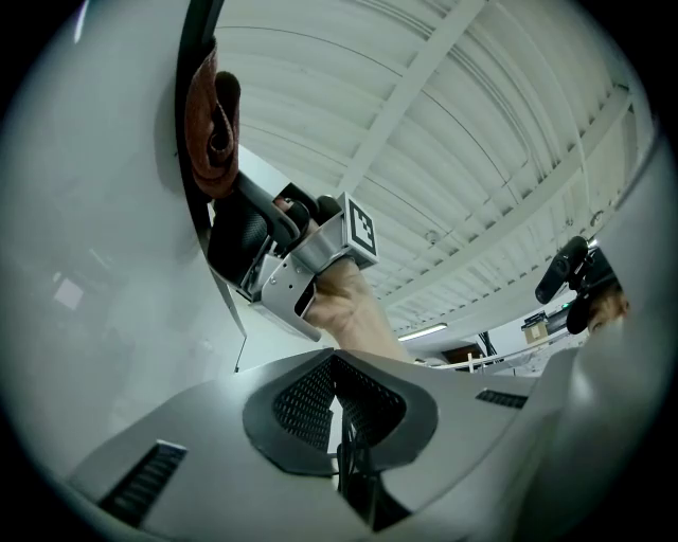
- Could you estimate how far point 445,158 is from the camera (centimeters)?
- 89.0 cm
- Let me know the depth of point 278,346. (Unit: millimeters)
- 2749 mm
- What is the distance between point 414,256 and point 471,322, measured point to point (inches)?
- 93.2 in
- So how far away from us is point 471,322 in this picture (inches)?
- 101.2 in
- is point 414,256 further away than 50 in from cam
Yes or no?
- yes
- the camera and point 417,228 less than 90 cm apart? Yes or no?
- no
